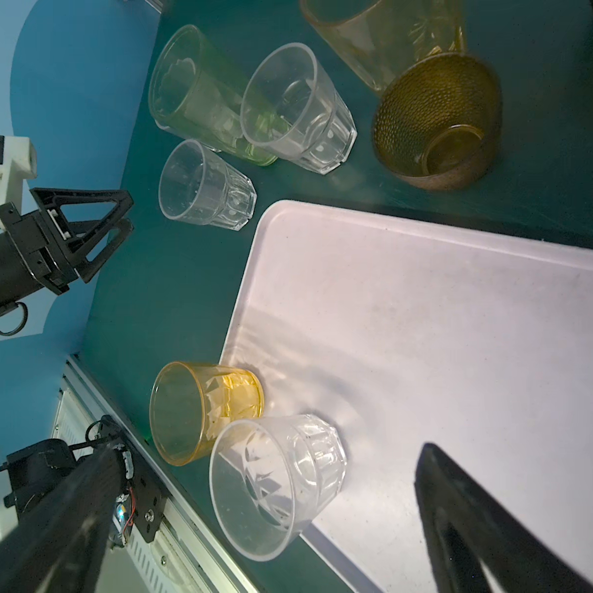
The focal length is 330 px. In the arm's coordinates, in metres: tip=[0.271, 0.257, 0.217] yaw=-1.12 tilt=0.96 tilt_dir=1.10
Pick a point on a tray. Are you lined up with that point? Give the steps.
Tray: pixel (546, 357)
Spot straight below the gripper: (441, 411)
Error right in the image: about 0.065 m
Error up in the image: about 0.035 m
Image right, in the arm's axes = (cos(yaw), sin(yaw)) = (cos(-1.12), sin(-1.12)) = (0.436, -0.900)
Image up, in the arm's axes = (-sin(yaw), cos(yaw)) = (0.900, 0.436)
Move = error right * image right + error up * image up = 0.065 * (0.436, -0.900) + 0.035 * (0.900, 0.436) = (0.060, -0.043) m
Target = tip + move = (0.271, 0.257) + (0.060, -0.043) = (0.331, 0.214) m
Length of the move = sqrt(0.060^2 + (-0.043)^2) = 0.074 m
Lined up (within 0.02 m)? 0.074 >= 0.02, so no
